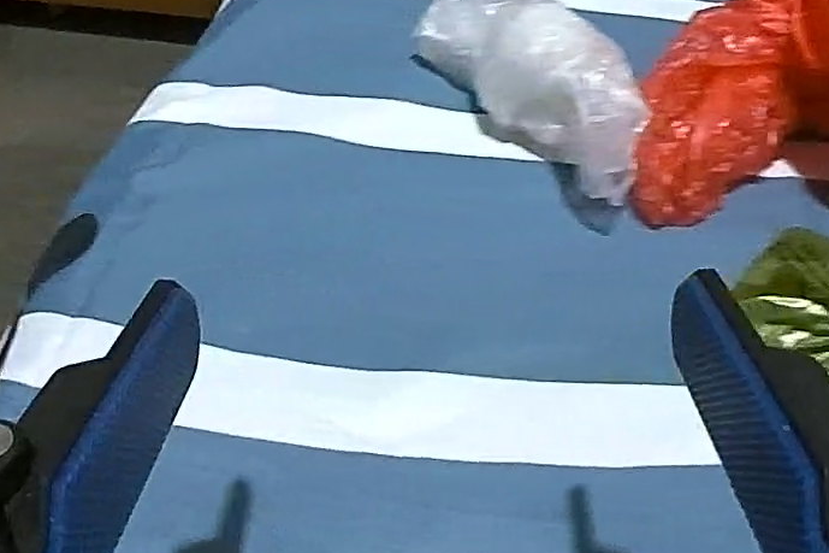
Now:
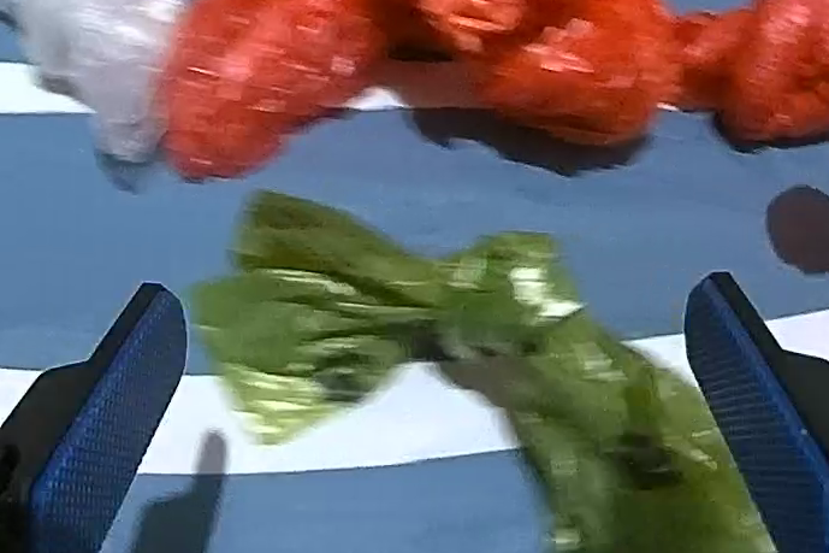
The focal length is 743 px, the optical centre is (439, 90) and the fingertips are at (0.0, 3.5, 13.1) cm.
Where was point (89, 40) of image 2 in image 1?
[595, 97]
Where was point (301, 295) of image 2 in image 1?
[786, 318]
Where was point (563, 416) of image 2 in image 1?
out of view
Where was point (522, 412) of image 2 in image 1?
out of view
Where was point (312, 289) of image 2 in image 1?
[796, 313]
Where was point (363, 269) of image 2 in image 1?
out of view
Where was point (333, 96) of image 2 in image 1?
[758, 164]
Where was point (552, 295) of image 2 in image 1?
out of view
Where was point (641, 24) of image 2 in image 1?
out of view
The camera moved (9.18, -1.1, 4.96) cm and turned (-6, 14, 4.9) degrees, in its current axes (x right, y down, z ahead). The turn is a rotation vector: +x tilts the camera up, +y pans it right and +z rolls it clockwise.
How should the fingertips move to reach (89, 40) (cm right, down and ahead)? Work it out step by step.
In image 1: (595, 97)
Lens distortion: too large to triangulate
Depth by eye: about 20.6 cm
Right of the camera: about -10.6 cm
Down from the camera: about -1.5 cm
Offset = (right, down, depth) - fingertips = (-10.6, -1.5, 20.6) - (0.0, 3.5, 13.1) = (-10.6, -5.0, 7.5) cm
Between the fingers? no
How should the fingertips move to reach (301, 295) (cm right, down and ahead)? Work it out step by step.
In image 1: (786, 318)
Lens distortion: too large to triangulate
Depth by eye: about 17.4 cm
Right of the camera: about -3.4 cm
Down from the camera: about 5.0 cm
Offset = (right, down, depth) - fingertips = (-3.4, 5.0, 17.4) - (0.0, 3.5, 13.1) = (-3.4, 1.5, 4.3) cm
Between the fingers? no
